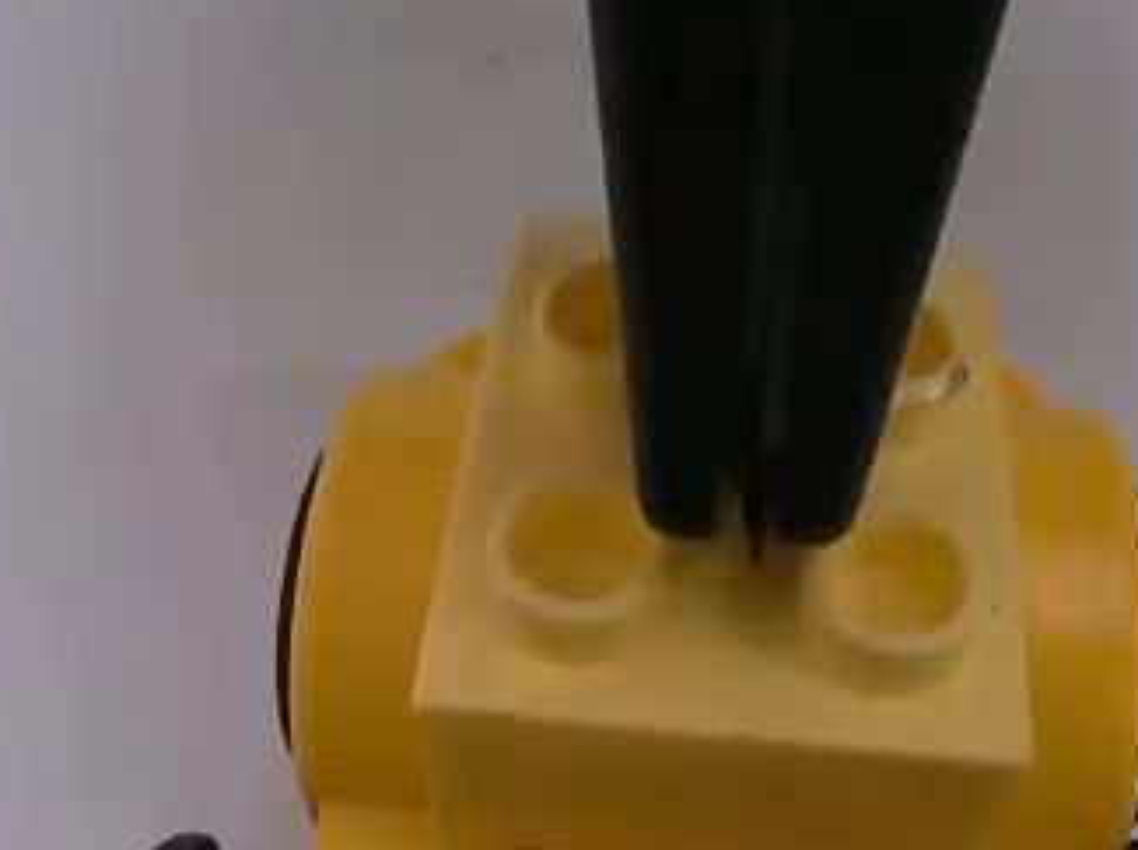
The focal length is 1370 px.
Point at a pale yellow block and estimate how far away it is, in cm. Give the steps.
Pixel: (716, 778)
Opposite edges: (451, 522), (1024, 593)
Apparent span = √((1024 - 451)² + (593 - 522)²) = 577 px
Actual span ≈ 3.2 cm
Depth = focal length × actual span / apparent span = 1370 × 3.2 / 577 = 7.6 cm
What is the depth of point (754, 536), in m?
0.074
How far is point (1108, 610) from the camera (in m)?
0.090
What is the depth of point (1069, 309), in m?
0.142
